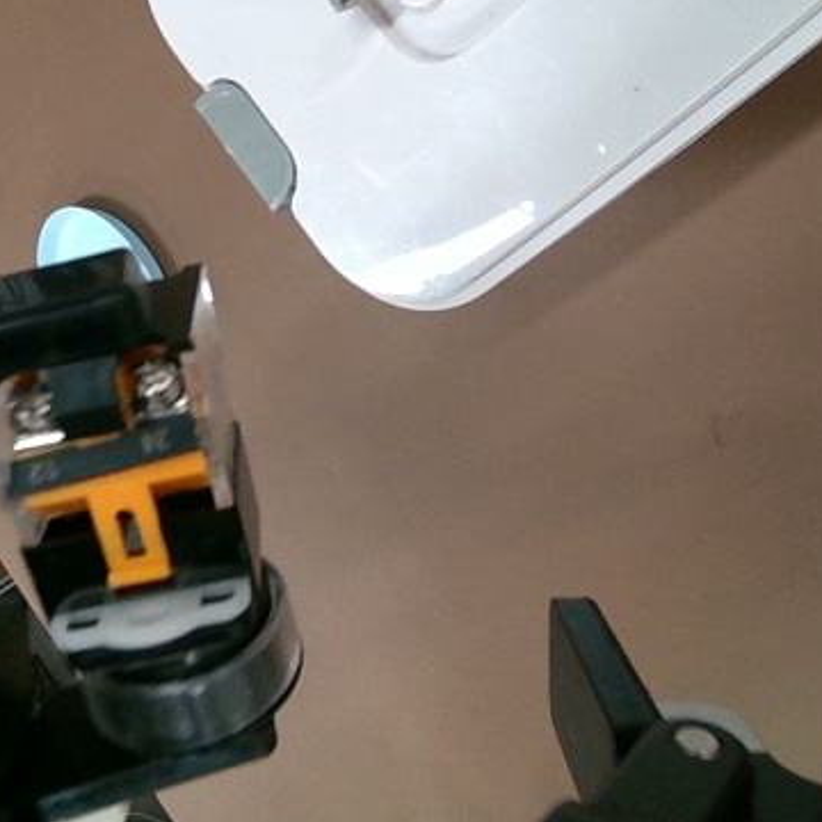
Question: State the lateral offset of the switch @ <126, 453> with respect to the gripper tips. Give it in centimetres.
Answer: left 2.4

